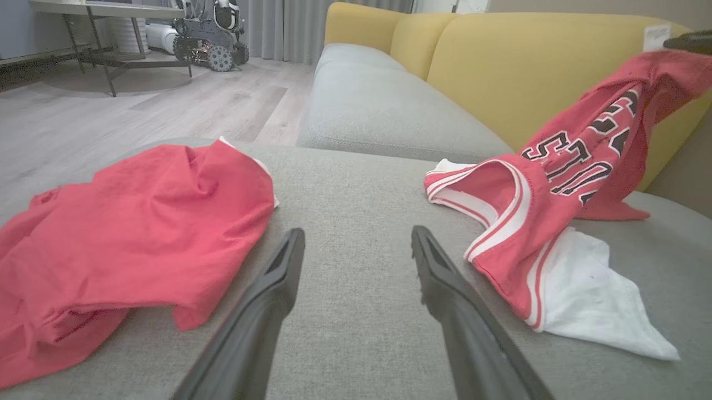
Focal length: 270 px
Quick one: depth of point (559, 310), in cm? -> I'd estimate 21.4 cm.
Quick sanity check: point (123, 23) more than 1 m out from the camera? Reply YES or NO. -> YES
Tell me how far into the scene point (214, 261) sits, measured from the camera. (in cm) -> The depth is 17.9 cm.
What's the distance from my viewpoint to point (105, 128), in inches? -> Its depth is about 46.6 in.
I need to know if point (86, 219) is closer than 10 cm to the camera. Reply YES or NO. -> NO
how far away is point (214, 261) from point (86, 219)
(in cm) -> Around 9.7 cm, point to point.
